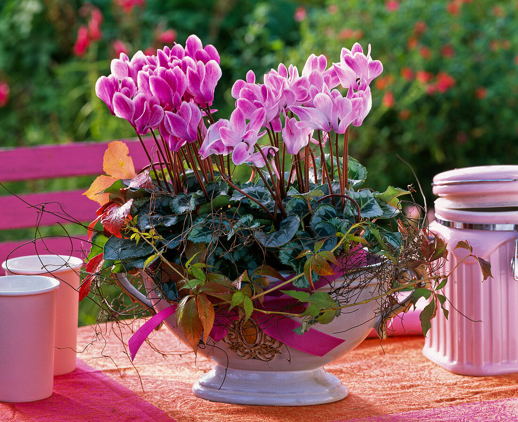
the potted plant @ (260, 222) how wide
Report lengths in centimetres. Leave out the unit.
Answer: 46.3
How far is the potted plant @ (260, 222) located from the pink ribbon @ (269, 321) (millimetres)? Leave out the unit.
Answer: 122
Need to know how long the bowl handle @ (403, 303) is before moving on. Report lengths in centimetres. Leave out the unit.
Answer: 10.9
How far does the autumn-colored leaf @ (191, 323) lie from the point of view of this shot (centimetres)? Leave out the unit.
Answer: 101.6
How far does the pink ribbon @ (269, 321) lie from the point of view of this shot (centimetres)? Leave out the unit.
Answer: 107.5
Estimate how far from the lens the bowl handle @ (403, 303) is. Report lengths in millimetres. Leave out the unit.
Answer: 1150
